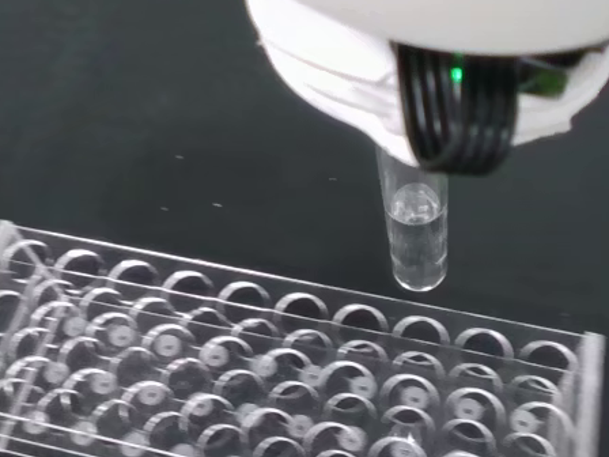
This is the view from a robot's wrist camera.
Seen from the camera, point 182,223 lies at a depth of 17.2 in.
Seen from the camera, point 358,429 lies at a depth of 14.6 in.
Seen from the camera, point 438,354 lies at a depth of 15.3 in.
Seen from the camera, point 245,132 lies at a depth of 18.4 in.
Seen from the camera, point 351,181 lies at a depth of 17.5 in.
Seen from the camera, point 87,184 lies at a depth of 17.9 in.
